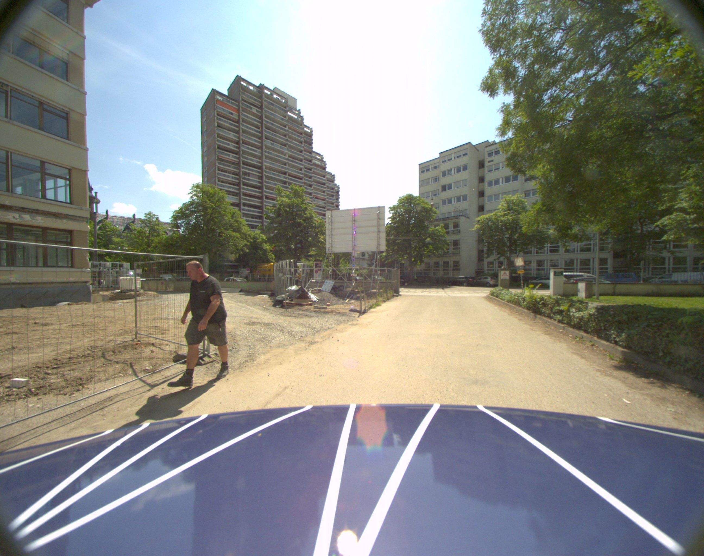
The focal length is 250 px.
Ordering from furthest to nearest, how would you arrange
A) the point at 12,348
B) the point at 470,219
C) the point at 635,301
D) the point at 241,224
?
1. the point at 470,219
2. the point at 241,224
3. the point at 635,301
4. the point at 12,348

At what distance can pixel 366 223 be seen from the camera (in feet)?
66.0

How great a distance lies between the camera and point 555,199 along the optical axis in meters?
5.58

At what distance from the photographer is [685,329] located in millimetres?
3320

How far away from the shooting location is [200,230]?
3025 centimetres

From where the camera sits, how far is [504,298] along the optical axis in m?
13.1

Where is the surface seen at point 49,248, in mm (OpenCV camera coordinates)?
(-19383, -2063, 15790)

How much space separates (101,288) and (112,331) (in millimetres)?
17726

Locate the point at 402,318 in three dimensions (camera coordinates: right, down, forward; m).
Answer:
(1.92, 1.45, 9.66)

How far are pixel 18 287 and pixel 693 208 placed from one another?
3250 cm

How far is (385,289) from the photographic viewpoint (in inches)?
760

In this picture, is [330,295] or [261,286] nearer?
[330,295]

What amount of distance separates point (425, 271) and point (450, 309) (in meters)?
37.4

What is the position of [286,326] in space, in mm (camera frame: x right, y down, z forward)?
(-2324, 1586, 8621)

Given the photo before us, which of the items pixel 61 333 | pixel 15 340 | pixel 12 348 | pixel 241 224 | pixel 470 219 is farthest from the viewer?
pixel 470 219

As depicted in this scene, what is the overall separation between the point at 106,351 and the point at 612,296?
23.6 meters

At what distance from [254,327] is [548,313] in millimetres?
9520

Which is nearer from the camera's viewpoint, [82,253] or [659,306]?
[659,306]

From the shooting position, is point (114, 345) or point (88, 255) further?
point (88, 255)

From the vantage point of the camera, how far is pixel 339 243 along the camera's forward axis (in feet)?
67.0

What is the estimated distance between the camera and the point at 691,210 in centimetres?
905

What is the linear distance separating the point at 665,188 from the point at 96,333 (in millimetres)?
20839

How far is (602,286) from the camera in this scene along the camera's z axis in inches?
601
